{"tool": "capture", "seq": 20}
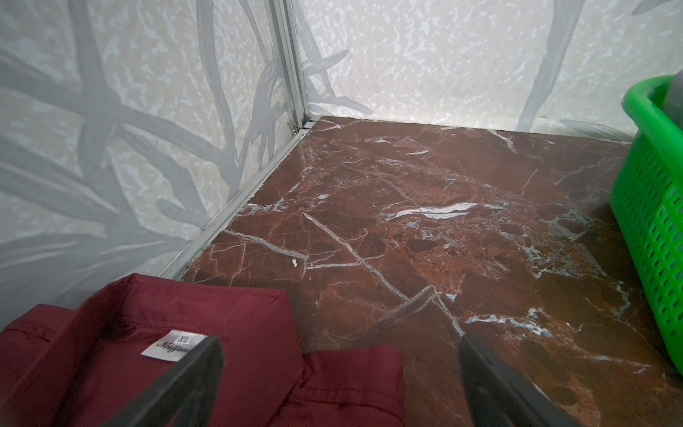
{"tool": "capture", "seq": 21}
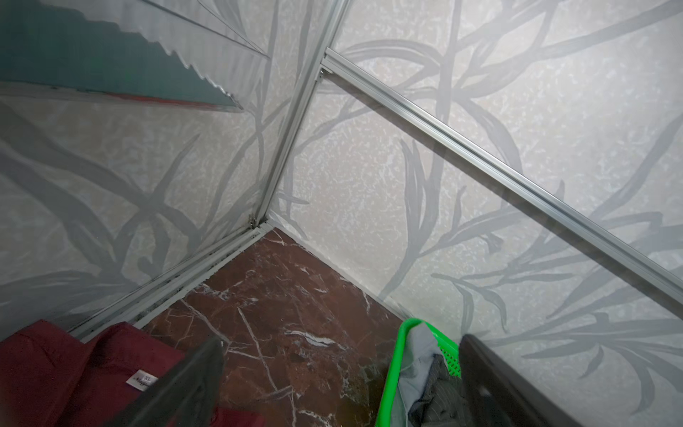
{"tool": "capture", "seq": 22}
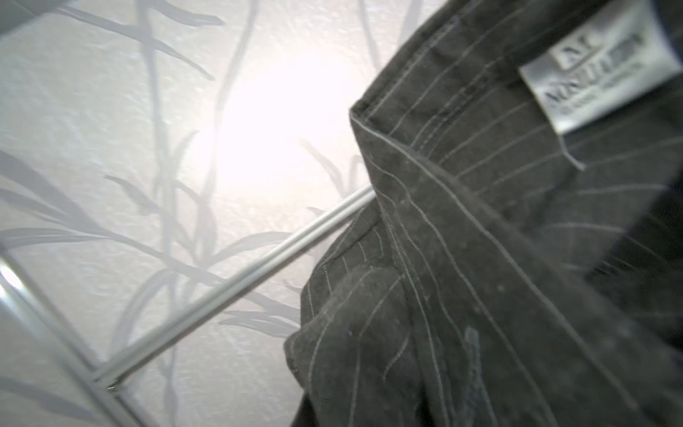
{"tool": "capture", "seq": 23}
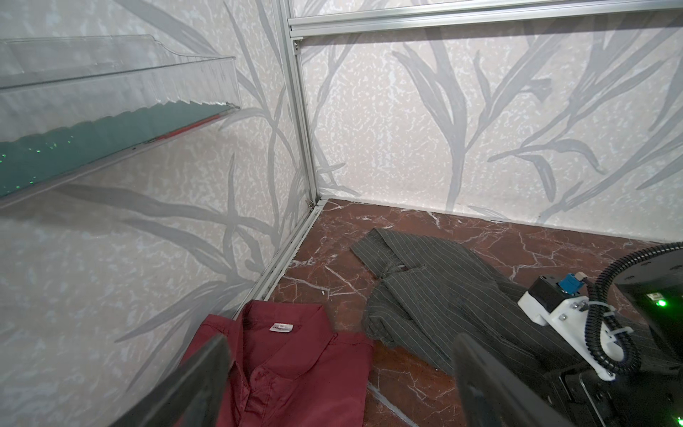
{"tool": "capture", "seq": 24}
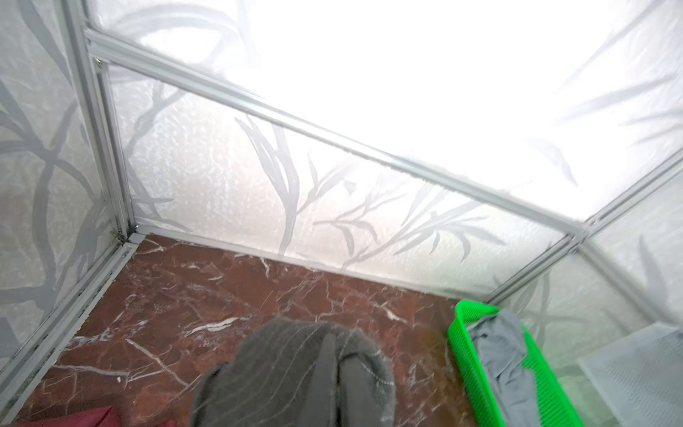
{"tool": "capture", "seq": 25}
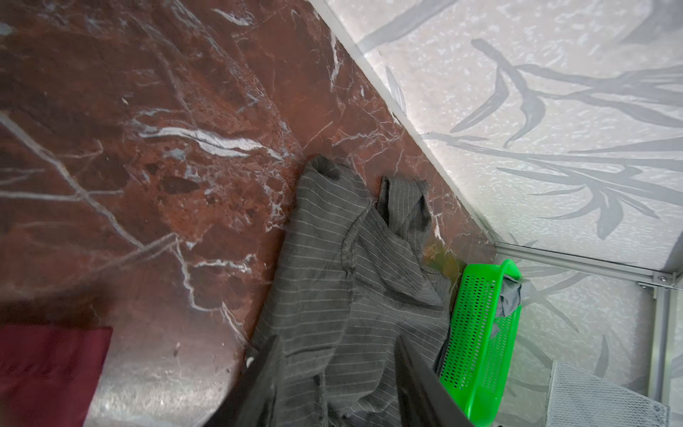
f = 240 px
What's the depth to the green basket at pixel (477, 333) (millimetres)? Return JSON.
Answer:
{"result_mm": 549}
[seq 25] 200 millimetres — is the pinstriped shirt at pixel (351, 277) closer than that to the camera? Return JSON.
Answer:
{"result": false}
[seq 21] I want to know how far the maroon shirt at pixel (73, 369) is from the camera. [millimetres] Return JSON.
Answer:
{"result_mm": 238}
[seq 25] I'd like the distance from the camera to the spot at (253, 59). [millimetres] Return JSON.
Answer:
{"result_mm": 241}
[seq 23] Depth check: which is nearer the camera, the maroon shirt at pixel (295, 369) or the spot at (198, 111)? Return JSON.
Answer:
{"result": "spot at (198, 111)"}
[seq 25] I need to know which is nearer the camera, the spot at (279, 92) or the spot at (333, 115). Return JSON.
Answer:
{"result": "spot at (279, 92)"}
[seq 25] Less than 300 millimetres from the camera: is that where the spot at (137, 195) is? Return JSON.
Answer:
{"result": true}
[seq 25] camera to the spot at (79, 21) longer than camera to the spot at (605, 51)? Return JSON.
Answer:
{"result": false}
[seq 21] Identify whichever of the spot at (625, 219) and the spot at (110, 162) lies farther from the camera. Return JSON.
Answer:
{"result": "spot at (625, 219)"}
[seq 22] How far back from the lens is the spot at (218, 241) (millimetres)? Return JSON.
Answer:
{"result_mm": 504}
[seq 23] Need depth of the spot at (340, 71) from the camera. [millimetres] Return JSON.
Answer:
{"result_mm": 541}
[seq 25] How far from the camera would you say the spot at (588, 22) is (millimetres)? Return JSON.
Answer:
{"result_mm": 233}
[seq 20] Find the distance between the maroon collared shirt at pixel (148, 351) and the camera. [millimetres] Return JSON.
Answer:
{"result_mm": 150}
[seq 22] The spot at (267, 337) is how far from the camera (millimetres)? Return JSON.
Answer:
{"result_mm": 536}
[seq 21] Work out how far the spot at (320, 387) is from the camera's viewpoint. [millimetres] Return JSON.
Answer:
{"result_mm": 389}
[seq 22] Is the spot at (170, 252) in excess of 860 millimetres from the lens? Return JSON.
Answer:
{"result": false}
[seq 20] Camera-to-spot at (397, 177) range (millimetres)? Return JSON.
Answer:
{"result_mm": 303}
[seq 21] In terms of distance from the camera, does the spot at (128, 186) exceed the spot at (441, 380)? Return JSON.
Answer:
{"result": false}
